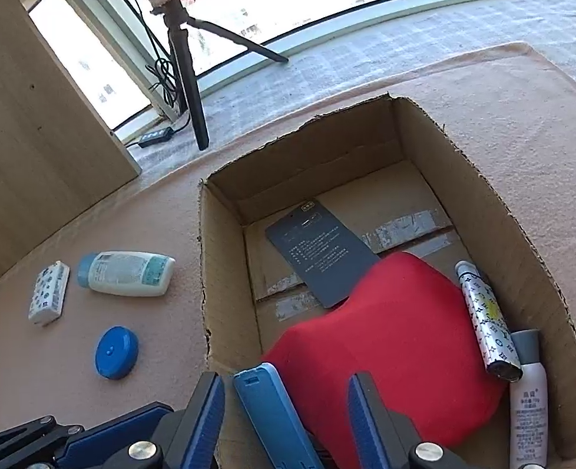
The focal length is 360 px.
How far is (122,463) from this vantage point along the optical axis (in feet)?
0.206

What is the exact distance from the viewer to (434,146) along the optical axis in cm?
22.6

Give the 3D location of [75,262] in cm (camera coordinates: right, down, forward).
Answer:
(-29.0, 2.9, 43.5)

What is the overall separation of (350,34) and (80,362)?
1.867 ft

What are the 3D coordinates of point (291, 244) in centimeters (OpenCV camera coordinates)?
(0.2, 0.8, 27.8)

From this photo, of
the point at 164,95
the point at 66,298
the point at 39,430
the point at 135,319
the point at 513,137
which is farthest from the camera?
the point at 164,95

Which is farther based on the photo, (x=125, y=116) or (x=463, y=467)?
(x=125, y=116)

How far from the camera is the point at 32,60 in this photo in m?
0.354

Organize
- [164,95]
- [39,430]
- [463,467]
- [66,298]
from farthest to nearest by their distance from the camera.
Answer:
[164,95], [66,298], [39,430], [463,467]

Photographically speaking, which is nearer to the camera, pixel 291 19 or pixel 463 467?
pixel 463 467

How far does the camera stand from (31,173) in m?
0.455

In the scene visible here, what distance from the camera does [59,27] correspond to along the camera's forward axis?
41.9cm

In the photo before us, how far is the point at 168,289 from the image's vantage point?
1.050 ft

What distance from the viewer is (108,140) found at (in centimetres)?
44.7

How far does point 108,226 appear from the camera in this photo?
0.441 m

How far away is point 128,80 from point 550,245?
0.611 metres

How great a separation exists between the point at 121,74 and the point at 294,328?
54.6cm

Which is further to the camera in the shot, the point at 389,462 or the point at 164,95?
the point at 164,95

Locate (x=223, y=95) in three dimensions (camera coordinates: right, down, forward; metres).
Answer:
(-0.097, -0.217, 0.527)

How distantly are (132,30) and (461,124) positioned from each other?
0.451m

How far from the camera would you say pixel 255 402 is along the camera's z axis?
0.175 metres

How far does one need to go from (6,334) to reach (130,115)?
43.1cm

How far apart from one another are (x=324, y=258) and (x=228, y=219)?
0.280 feet
